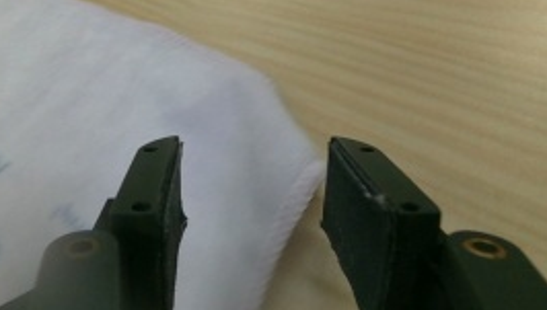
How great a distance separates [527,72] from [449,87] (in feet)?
0.086

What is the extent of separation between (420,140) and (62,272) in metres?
0.122

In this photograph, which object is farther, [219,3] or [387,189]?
[219,3]

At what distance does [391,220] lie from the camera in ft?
0.242

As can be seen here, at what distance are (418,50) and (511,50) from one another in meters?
0.031

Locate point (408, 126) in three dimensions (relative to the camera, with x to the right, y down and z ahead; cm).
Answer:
(4.4, -1.0, 15.6)

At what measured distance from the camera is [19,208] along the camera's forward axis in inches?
5.76

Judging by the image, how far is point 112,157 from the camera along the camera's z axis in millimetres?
154

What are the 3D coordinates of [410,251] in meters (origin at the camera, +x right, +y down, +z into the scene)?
(0.021, 0.015, 0.075)

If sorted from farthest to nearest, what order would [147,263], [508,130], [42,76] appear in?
1. [42,76]
2. [508,130]
3. [147,263]

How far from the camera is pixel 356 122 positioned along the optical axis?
6.19 inches

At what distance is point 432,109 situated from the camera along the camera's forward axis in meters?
0.158

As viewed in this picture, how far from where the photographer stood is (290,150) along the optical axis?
0.133m

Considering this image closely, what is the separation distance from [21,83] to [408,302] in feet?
0.558

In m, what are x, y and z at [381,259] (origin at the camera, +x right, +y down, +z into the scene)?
(0.017, 0.017, 0.077)

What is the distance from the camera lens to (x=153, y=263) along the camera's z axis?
70 mm

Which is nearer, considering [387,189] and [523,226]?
[387,189]

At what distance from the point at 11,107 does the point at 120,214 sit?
0.133 m

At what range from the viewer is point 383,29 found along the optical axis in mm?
178

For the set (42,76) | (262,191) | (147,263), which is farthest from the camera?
(42,76)

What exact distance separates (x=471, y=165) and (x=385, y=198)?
0.082m

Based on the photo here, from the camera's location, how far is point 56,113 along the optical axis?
0.543 feet
